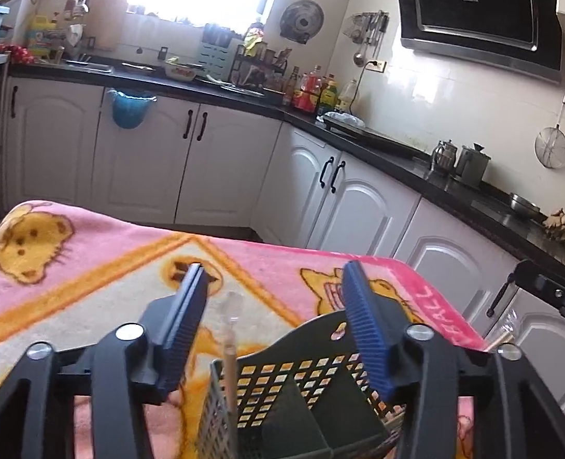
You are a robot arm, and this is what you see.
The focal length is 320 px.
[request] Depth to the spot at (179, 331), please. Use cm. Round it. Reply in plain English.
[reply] Measured from the camera, the spot at (179, 331) is 8 centimetres away.
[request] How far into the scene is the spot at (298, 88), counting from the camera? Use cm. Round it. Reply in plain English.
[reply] From where the picture was taken, the spot at (298, 88) is about 175 centimetres away.
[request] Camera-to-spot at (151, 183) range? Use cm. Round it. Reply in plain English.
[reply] The spot at (151, 183) is at a depth of 130 centimetres.
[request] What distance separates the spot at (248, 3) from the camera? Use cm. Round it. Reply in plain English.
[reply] In this image, the depth of the spot at (248, 3) is roughly 161 centimetres.
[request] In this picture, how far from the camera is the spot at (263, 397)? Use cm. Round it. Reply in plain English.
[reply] The camera is separated from the spot at (263, 397) by 22 centimetres.
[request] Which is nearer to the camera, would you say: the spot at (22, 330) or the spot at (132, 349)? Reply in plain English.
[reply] Between the spot at (22, 330) and the spot at (132, 349), the one that comes first in depth is the spot at (132, 349).
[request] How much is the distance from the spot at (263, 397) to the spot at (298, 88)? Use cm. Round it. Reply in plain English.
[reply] The spot at (298, 88) lies at a distance from the spot at (263, 397) of about 180 centimetres.
